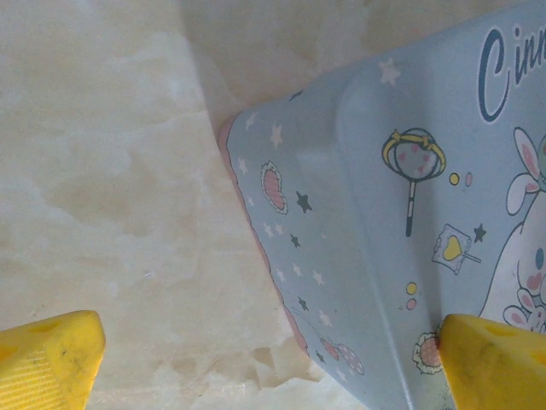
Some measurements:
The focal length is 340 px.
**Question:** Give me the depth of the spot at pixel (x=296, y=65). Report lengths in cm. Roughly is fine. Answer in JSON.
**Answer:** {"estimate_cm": 15}

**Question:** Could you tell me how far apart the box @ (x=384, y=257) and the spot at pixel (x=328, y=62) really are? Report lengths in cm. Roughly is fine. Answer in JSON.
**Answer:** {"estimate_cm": 11}

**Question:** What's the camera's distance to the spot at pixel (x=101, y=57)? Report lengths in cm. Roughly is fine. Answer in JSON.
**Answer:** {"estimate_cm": 11}

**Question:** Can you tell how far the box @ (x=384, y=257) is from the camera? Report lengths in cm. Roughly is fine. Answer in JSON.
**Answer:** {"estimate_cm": 8}

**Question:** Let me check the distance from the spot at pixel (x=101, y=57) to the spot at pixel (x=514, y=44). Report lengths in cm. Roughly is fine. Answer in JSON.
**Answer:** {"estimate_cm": 13}

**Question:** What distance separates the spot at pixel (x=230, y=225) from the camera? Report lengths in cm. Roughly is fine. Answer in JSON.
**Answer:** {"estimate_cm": 14}

